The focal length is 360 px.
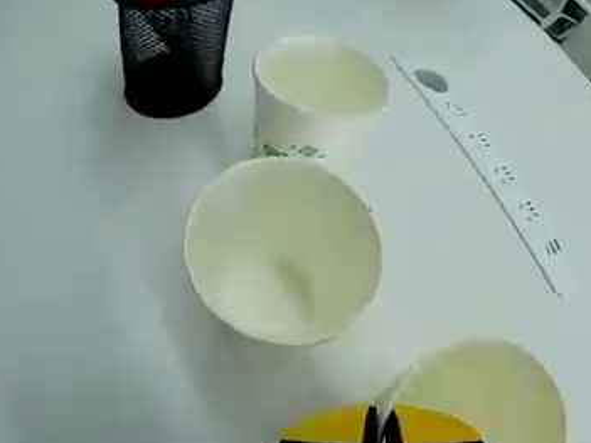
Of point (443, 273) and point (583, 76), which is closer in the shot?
point (443, 273)

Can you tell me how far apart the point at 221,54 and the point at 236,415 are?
22.6cm

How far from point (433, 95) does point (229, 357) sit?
302mm

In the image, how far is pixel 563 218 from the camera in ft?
0.94

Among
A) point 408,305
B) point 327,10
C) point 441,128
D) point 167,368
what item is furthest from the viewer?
point 327,10

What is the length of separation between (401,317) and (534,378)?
9.7 cm

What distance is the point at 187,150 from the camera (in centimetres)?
23.0

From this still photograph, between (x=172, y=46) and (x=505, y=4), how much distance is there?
84.2 centimetres

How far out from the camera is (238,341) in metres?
0.18

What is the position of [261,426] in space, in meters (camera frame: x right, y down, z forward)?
(-0.021, 0.102, 0.158)

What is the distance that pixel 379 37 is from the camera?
35.6 centimetres

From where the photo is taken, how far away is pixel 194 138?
23.6 cm

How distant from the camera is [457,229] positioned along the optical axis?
0.24 metres

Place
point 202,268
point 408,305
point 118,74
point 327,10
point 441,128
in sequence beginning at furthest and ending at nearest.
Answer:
point 327,10 > point 441,128 > point 118,74 > point 408,305 > point 202,268

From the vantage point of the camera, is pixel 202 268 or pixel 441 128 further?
pixel 441 128

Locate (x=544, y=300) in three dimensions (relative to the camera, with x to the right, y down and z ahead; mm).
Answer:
(200, 63, 230)

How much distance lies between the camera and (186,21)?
17.5cm

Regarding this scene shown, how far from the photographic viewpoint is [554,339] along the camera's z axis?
21.4 cm

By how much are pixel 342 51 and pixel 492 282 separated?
0.625 feet

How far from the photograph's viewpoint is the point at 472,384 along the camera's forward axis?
0.12m

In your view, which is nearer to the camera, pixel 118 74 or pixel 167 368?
pixel 167 368

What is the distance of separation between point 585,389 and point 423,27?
46.2 cm

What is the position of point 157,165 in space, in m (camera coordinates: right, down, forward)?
(-0.092, -0.037, 0.220)
